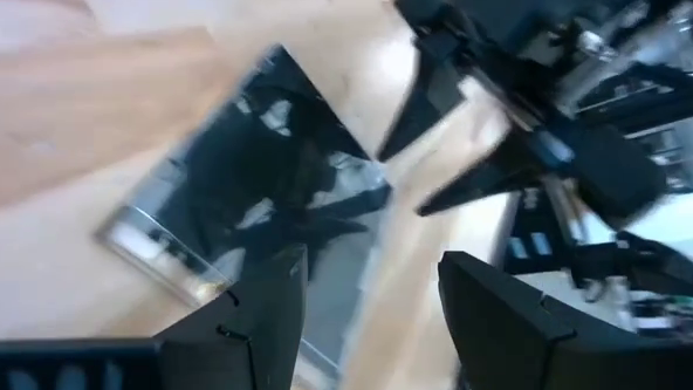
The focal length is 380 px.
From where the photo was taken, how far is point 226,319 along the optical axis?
0.206 feet

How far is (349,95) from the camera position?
10.93 inches

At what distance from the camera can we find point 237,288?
76 millimetres

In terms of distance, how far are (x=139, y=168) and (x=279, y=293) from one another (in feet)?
0.370

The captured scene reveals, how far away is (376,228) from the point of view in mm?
260

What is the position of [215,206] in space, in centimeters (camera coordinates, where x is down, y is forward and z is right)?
(0.5, 16.8, -5.8)

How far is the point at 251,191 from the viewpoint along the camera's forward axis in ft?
0.607

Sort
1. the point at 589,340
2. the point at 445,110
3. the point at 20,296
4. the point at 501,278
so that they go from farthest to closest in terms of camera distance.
the point at 445,110 > the point at 20,296 > the point at 501,278 > the point at 589,340

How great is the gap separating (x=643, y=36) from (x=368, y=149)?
0.532 feet

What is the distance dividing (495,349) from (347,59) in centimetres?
25.4

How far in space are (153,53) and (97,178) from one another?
0.066m

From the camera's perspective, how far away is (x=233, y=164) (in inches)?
7.14

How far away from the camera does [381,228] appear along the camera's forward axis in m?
0.264

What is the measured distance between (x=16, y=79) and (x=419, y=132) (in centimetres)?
20.0

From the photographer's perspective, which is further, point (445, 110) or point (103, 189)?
point (445, 110)

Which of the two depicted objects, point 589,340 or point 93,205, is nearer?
point 589,340

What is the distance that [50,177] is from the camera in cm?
12.9

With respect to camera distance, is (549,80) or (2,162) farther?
(549,80)

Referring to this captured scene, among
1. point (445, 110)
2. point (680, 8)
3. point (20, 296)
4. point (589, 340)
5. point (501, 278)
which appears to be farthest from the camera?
point (445, 110)

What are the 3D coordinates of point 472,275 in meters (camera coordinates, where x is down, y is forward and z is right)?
(0.018, 0.085, 0.028)

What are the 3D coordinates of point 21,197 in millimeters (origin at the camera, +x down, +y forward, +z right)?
(1, 121, -106)

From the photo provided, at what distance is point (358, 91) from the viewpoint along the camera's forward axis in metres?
0.289
